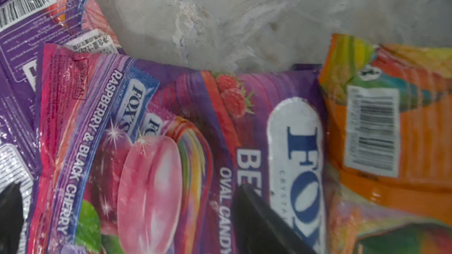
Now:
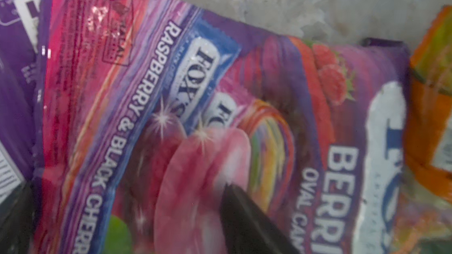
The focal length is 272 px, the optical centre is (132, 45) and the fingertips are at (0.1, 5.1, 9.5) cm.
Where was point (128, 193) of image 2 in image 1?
[95, 186]
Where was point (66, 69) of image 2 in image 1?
[53, 105]
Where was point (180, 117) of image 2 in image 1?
[127, 132]
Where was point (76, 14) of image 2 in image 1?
[57, 71]
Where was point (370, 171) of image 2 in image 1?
[274, 169]
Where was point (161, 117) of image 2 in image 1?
[113, 132]
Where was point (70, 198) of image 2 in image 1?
[56, 187]
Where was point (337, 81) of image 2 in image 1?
[237, 100]
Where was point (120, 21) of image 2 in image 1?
[80, 73]
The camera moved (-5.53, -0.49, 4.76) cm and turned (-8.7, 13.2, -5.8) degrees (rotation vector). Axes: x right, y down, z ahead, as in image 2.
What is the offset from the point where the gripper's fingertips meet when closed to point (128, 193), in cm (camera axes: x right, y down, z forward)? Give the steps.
Match in image 1: (95, 186)
Lens distortion: small
Without the rotation = (95, 186) rotated by (8.7, -13.2, 5.8) degrees = (20, 137)
Parallax in x = 20 − 128 = -108 px
Pixels from centre = 20 − 132 = -112 px
Depth = (focal length × move right − pixels from centre × move ahead) / parallax = (272 × (-5.53) − (-112) × 4.76) / (-108) = (-1504.16 − (-533.12)) / (-108) = -971.04 / (-108) = 9.0 cm
Right of the camera ≈ -0.1 cm
Down from the camera ≈ 4.6 cm
Offset = (right, down, depth) − fingertips = (-0.1, 4.6, 9.0) − (0.1, 5.1, 9.5) = (-0.2, -0.5, -0.5) cm
Would closing now pinch that exact spot? yes
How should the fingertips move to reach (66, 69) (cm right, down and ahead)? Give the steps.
Match in image 1: (53, 105)
Lens distortion: small
Without the rotation = (53, 105) rotated by (8.7, -13.2, 5.8) degrees = (-23, 54)
Parallax in x = -23 − 66 = -89 px
Pixels from centre = -23 − 132 = -155 px
Depth = (focal length × move right − pixels from centre × move ahead) / parallax = (272 × (-5.53) − (-155) × 4.76) / (-89) = (-1504.16 − (-737.8)) / (-89) = -766.36 / (-89) = 8.6 cm
Right of the camera = (x − centre x) × depth / focal length = (66 − 132) × 8.6 / 272 = -2.1 cm
Down from the camera = (y − centre y) × depth / focal length = (69 − 45) × 8.6 / 272 = 0.8 cm
Offset = (right, down, depth) − fingertips = (-2.1, 0.8, 8.6) − (0.1, 5.1, 9.5) = (-2.2, -4.3, -0.9) cm
Would closing now pinch that exact spot? no
